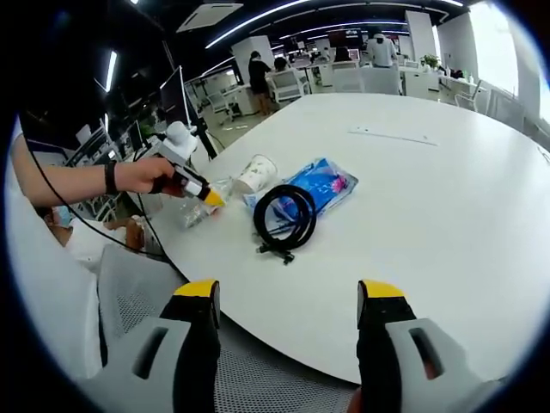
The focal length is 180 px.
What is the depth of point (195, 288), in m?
0.09
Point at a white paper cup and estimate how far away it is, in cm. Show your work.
Location: (260, 172)
Endpoints: (245, 193), (269, 160)
Apparent span = √((269 - 245)² + (193 - 160)²) = 41 px
Actual span ≈ 9.3 cm
Depth = focal length × actual span / apparent span = 180 × 9.3 / 41 = 40.8 cm
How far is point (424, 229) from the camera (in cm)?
23.3
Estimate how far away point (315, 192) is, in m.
0.33
